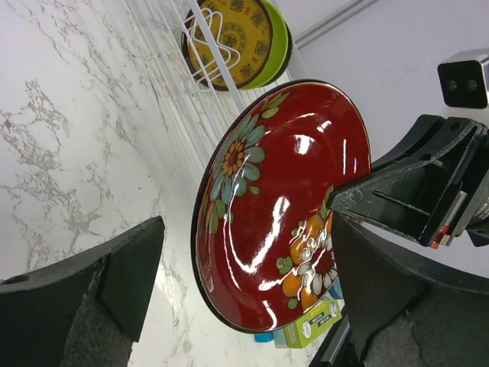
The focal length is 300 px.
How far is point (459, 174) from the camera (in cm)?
22.0
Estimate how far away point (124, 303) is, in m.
0.10
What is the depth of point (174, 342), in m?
0.33
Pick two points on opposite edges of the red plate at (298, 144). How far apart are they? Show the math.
Real size ≈ 14.6 cm
Edges: (237, 328), (316, 81)
Size in the image = √((316 - 237)² + (328 - 81)²) = 259 px
